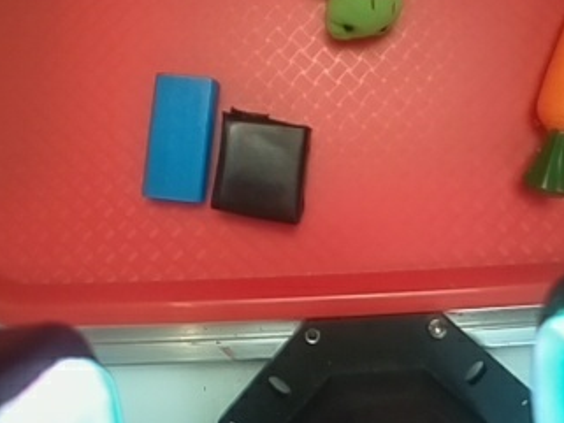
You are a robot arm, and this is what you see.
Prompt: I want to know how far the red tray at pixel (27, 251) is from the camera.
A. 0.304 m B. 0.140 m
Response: A

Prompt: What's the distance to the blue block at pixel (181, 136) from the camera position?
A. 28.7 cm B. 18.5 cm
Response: A

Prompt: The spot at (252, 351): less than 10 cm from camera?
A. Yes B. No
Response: B

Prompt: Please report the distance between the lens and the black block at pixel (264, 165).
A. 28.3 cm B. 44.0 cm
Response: A

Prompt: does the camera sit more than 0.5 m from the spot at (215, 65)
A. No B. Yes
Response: A

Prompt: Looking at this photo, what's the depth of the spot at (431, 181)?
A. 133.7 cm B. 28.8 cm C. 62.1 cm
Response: B

